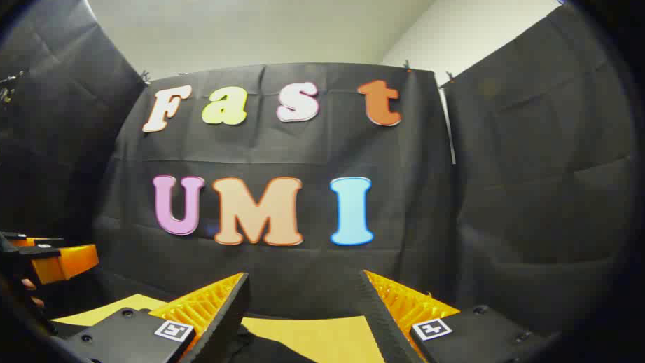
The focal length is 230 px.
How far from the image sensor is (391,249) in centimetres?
79.3

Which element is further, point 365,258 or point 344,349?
point 365,258

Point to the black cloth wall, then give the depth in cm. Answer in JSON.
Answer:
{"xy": [291, 279], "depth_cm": 76.4}

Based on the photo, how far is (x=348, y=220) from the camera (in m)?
0.821

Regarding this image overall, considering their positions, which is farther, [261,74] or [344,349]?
[261,74]

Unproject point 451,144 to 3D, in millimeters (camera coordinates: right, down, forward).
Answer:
(569, -189, 894)

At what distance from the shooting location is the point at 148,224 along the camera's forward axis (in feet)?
2.418

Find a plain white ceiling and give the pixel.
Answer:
(291, 20)

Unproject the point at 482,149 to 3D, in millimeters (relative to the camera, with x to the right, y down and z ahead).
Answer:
(651, -151, 768)

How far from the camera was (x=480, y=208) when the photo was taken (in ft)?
2.378

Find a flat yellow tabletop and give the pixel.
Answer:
(326, 340)

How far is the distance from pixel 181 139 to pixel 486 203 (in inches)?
50.66

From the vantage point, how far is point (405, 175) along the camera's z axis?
0.853m

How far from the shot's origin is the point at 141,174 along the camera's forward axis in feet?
2.524

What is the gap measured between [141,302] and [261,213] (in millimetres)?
660

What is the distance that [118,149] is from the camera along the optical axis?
74.1 centimetres

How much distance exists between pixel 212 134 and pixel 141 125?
1.288ft

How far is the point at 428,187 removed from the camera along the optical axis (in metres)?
0.834

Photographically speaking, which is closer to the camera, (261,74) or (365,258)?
(365,258)

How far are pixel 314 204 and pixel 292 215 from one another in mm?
92
